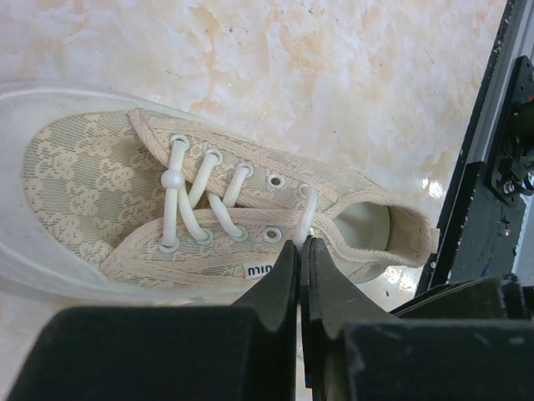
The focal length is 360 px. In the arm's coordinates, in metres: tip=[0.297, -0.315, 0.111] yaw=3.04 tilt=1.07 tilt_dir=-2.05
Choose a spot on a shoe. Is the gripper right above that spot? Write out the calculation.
Shoe: pixel (102, 219)
Going straight down, the gripper lands at: (275, 245)
Error right in the picture ≈ -0.071 m
Error up in the picture ≈ 0.011 m
Picture right, in the arm's axes = (cos(yaw), sin(yaw)) = (cos(3.04), sin(3.04)) = (-0.995, 0.101)
Picture up, in the arm's axes = (-sin(yaw), cos(yaw)) = (-0.101, -0.995)
Move = error right * picture right + error up * picture up = -0.071 * (-0.995, 0.101) + 0.011 * (-0.101, -0.995) = (0.070, -0.018) m
New position = tip + move = (0.297, -0.315) + (0.070, -0.018) = (0.367, -0.333) m
Length of the move = sqrt(0.070^2 + (-0.018)^2) = 0.072 m
Lined up (within 0.02 m)? 0.072 >= 0.02, so no
